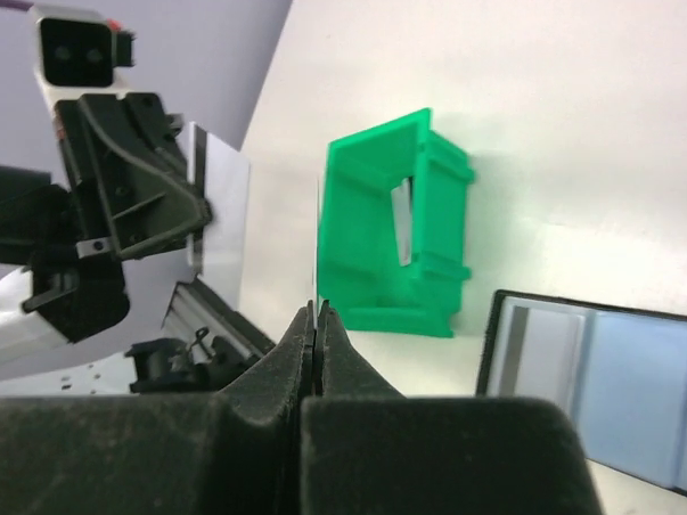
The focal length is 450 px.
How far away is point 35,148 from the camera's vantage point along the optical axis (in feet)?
2.030

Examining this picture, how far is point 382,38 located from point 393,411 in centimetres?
57.7

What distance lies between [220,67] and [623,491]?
75.7 centimetres

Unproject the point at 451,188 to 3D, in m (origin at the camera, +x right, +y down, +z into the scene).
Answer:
(0.092, -0.059, 0.383)

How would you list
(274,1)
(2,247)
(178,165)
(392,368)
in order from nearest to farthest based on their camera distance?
(178,165) < (2,247) < (392,368) < (274,1)

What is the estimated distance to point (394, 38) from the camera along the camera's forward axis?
1.709 feet

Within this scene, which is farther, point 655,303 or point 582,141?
point 582,141

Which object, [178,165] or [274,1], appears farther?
[274,1]

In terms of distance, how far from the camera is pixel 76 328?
1.212 ft

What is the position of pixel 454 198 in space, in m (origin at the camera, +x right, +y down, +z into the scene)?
(0.095, -0.050, 0.387)

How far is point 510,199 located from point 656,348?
155 mm

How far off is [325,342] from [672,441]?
0.261m

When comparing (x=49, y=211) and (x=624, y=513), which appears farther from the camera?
(x=49, y=211)

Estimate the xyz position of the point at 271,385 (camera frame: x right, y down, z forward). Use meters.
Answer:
(-0.014, 0.024, 0.084)

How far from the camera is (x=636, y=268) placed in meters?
0.300

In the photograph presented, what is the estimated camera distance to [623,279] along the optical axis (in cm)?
30.4

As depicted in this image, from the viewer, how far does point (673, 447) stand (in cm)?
25.8

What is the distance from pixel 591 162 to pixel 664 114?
0.171ft

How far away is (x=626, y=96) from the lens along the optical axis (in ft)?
1.074

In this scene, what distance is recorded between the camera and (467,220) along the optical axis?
40.1 cm

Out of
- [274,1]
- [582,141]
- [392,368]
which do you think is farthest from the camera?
[274,1]

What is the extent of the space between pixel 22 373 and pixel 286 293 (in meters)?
0.483

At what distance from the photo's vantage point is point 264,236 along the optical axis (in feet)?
2.073
